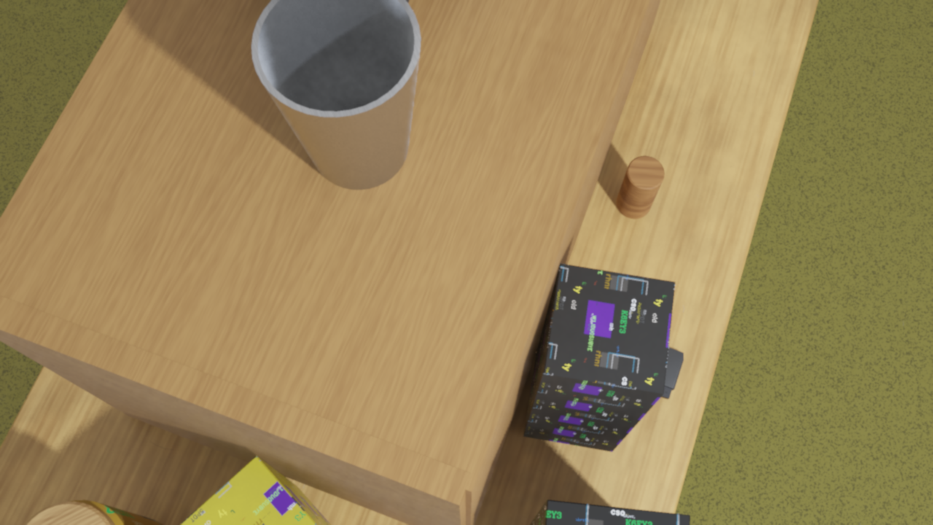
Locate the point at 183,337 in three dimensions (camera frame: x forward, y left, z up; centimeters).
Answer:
(50.9, 15.1, -4.0)

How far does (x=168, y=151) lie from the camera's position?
0.547m

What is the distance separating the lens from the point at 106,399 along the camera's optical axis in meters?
0.702

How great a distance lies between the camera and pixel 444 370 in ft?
1.649

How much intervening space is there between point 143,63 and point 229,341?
7.22 inches

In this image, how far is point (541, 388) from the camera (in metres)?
0.616

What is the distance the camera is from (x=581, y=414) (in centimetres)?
66.9

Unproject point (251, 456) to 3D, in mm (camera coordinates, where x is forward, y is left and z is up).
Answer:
(705, 159, -144)

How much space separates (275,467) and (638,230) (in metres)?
0.374

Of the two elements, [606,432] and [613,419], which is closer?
[613,419]

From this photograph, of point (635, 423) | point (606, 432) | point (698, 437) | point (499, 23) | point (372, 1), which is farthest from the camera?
point (698, 437)

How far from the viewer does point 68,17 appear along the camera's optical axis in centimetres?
204.0

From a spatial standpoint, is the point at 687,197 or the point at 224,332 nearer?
the point at 224,332

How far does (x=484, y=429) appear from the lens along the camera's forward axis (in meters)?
0.492

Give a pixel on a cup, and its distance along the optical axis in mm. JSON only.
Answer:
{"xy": [342, 76], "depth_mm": 529}

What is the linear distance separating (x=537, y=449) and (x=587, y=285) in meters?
0.231

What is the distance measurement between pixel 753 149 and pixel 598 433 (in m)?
0.326

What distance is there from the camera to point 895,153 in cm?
192.6
